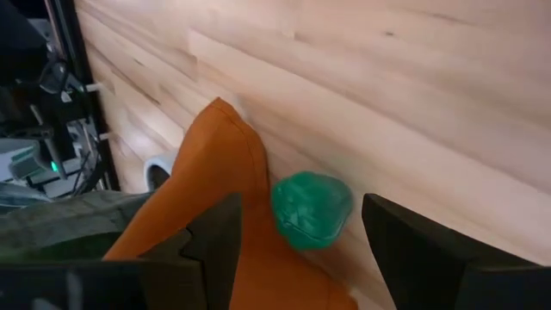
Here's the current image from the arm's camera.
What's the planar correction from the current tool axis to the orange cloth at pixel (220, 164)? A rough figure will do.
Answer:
Move the gripper 5 cm to the left and 2 cm down.
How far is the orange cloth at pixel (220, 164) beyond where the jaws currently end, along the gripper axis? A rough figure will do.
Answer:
Around 9 cm to go.
